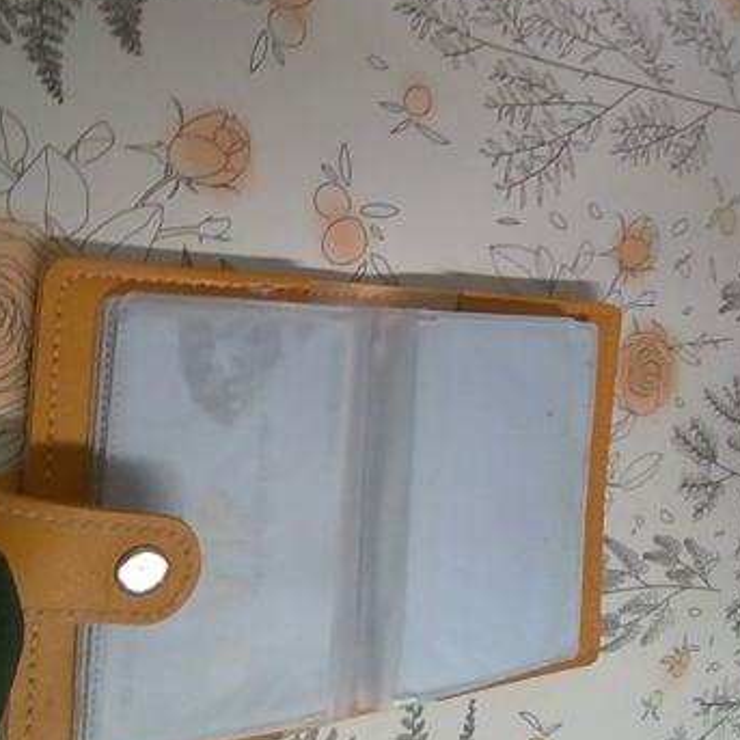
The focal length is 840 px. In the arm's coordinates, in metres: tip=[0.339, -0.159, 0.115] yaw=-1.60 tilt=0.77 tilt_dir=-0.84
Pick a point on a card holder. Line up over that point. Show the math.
Card holder: at (361, 462)
Spot straight below the gripper: (150, 470)
Offset right in the picture ≈ 0.048 m
Offset up in the picture ≈ -0.003 m
Picture right, in the arm's axes = (cos(yaw), sin(yaw)) = (cos(-1.60), sin(-1.60)) = (-0.029, -1.000)
Picture up, in the arm's axes = (-sin(yaw), cos(yaw)) = (1.000, -0.029)
Move = offset right × picture right + offset up × picture up = 0.048 × (-0.029, -1.000) + (-0.003) × (1.000, -0.029) = (-0.004, -0.048) m
Target = tip + move = (0.339, -0.159) + (-0.004, -0.048) = (0.335, -0.207) m
Distance to move = √((-0.004)² + (-0.048)²) = 0.048 m
Lined up to begin with (within 0.02 m)? 0.048 ≥ 0.02, so no
